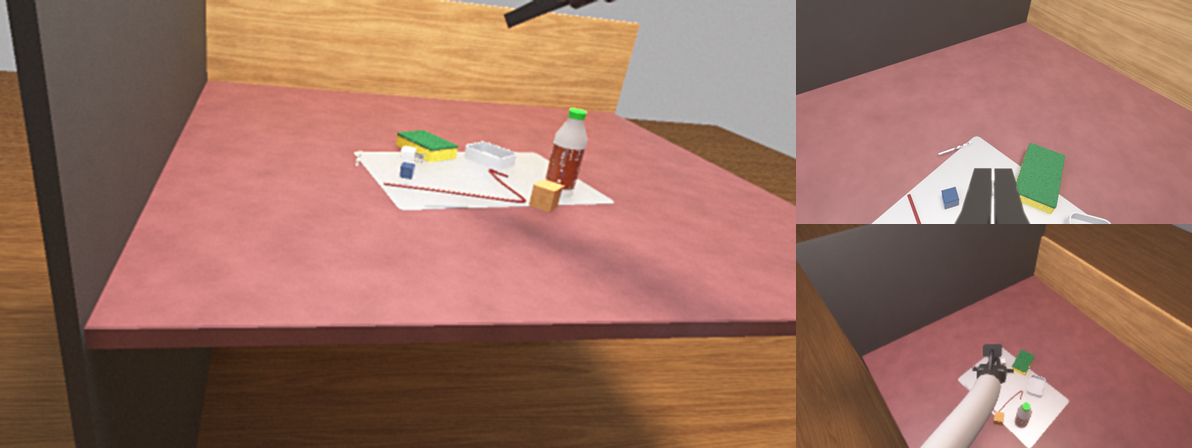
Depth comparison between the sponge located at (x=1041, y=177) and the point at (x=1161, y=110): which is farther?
point at (x=1161, y=110)

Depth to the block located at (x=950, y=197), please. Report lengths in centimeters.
38.0

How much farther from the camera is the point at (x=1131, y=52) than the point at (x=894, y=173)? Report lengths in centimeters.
30.0

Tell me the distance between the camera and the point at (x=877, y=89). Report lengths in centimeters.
57.6

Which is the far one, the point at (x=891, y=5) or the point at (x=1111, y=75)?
point at (x=1111, y=75)

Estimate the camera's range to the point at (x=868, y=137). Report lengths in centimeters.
47.3

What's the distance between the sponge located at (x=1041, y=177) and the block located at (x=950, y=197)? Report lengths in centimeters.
16.2

